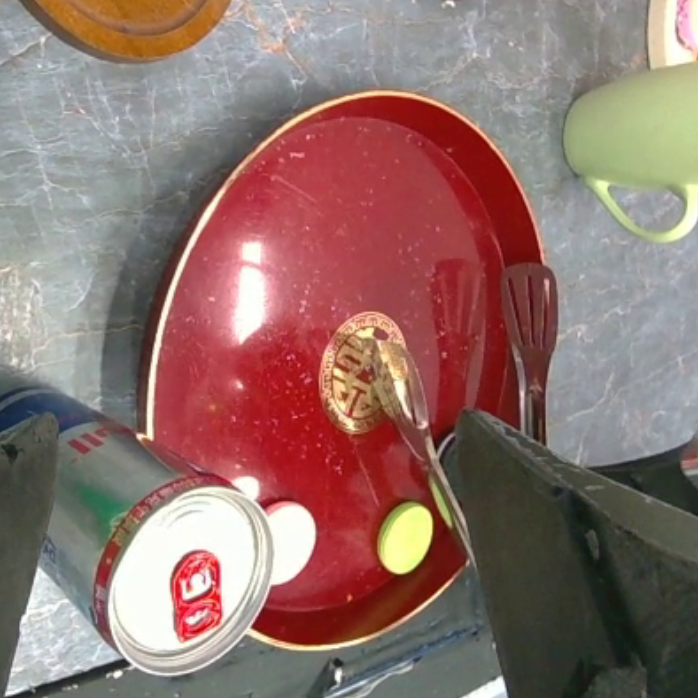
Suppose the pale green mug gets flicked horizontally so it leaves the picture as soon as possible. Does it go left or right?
right
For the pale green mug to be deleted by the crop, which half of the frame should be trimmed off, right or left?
right
